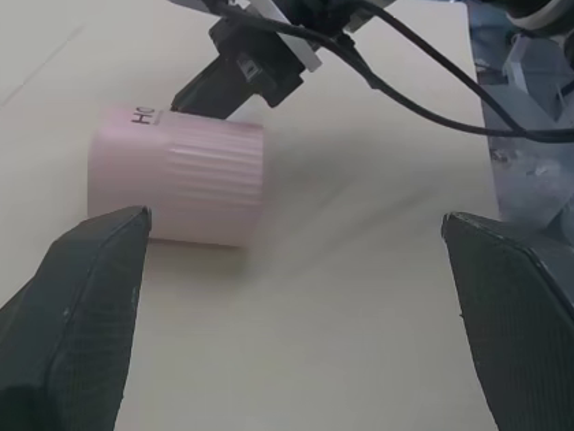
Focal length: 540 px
**closest to cam between pixel <243, 185> and pixel <25, 293>? Answer in a sentence.**
The nearer to the camera, of pixel <243, 185> and pixel <25, 293>, is pixel <25, 293>.

**closest to cam between pixel <323, 6> and pixel <536, 293>? Answer in a sentence.**
The nearer to the camera, of pixel <323, 6> and pixel <536, 293>, is pixel <536, 293>.

**How far off is pixel <565, 286> from whoever took this picture? (in cm) Roughly is fine. Answer in a sentence.**
From the viewpoint of this photo, pixel <565, 286> is 7cm away.

**Does pixel <33, 329> sit beyond the 3cm mark from the camera?**
yes

**Give the depth of pixel <93, 326> relative to the camera. (in cm) Roughly is fine. Answer in a sentence.**
Pixel <93, 326> lies at roughly 7cm from the camera.

